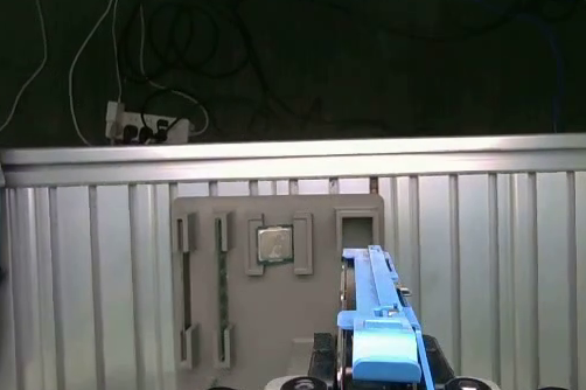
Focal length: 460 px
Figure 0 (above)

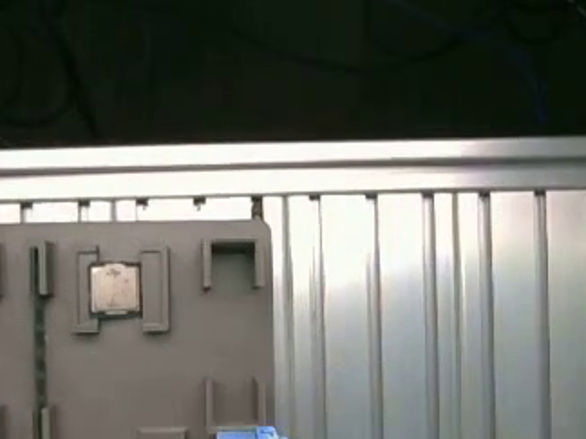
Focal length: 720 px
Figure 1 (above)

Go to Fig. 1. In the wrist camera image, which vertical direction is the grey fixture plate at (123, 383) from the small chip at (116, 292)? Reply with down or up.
down
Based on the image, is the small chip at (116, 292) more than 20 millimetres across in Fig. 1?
yep
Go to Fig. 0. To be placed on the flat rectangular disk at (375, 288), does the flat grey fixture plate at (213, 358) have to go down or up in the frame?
up
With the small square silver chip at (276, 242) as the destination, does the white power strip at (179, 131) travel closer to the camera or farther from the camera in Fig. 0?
closer
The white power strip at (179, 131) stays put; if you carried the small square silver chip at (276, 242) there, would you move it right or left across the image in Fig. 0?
left
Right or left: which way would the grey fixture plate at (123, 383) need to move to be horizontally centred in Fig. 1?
right
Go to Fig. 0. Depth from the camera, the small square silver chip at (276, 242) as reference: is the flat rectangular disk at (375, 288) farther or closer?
closer
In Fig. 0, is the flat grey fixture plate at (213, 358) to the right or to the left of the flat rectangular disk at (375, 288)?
left
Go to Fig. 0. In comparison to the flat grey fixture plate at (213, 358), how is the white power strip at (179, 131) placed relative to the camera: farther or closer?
farther
